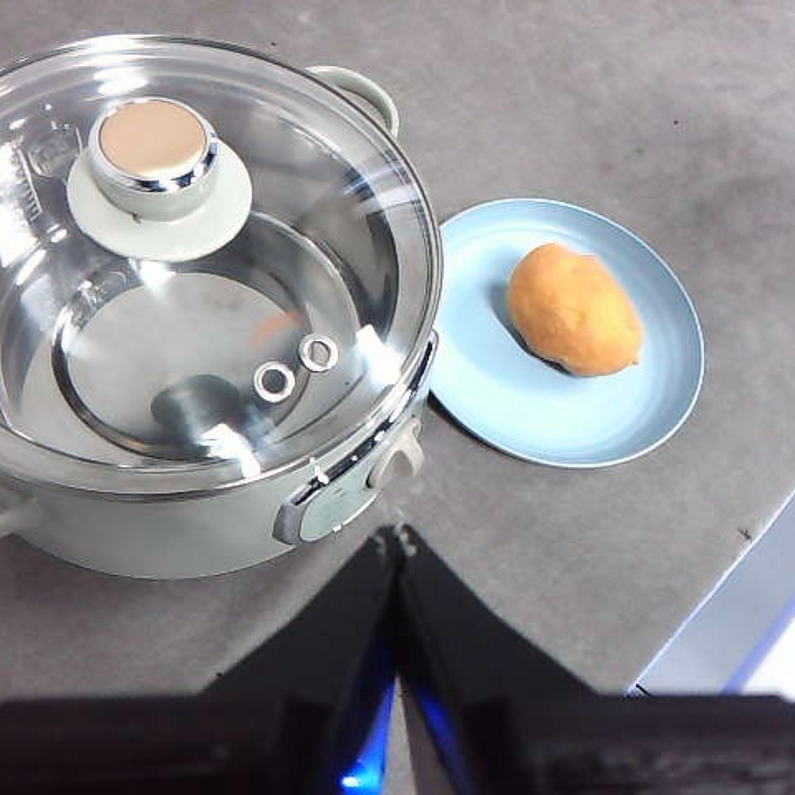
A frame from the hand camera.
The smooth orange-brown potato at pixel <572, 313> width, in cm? Around 8.9cm across.
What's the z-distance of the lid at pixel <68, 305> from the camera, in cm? I'd say 39.2cm.
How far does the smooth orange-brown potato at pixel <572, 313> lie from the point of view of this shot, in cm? The depth is 44.9cm.
